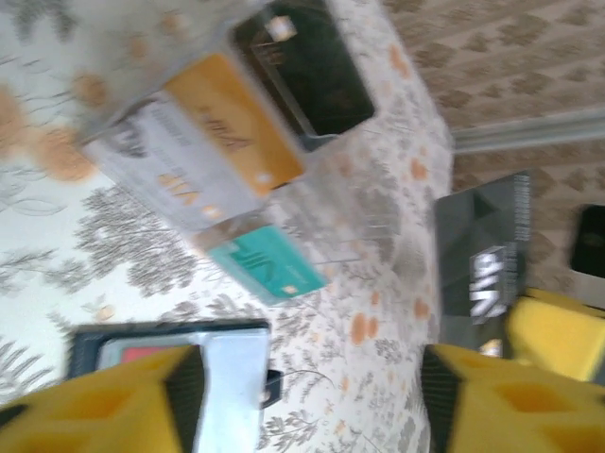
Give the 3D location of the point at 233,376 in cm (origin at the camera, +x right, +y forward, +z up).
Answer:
(-5.3, 27.1, -11.0)

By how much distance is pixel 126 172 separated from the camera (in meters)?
0.21

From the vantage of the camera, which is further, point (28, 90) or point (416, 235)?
point (416, 235)

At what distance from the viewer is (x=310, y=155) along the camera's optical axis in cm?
25.3

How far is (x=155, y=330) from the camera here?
0.23 metres

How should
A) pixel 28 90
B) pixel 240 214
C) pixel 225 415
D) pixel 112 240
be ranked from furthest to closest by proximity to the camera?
pixel 225 415 > pixel 240 214 > pixel 112 240 > pixel 28 90

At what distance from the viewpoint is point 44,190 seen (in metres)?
0.19

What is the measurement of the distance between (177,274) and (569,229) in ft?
2.49

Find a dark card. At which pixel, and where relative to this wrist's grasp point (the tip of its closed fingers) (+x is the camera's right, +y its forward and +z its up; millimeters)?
[482,265], offset (67, 49, 19)

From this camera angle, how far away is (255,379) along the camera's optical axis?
289mm

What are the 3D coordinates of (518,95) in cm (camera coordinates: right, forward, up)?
(41.7, 71.5, 25.8)

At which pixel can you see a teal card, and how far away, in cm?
(269, 269), 28.4 cm

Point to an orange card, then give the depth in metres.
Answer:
(237, 132), 0.208 metres

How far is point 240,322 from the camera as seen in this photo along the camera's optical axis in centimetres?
29.6

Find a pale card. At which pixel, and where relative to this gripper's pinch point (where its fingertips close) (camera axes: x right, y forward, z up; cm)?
[156,170], offset (-8.8, 11.9, 6.7)

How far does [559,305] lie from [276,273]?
18.6cm

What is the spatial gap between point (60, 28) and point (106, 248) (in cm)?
12.0

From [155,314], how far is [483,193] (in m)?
0.20

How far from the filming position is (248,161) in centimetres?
22.1

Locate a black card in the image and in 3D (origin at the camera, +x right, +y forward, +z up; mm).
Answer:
(317, 66), at (7, 214, 94)

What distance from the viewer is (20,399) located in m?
0.07

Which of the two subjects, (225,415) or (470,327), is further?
(225,415)
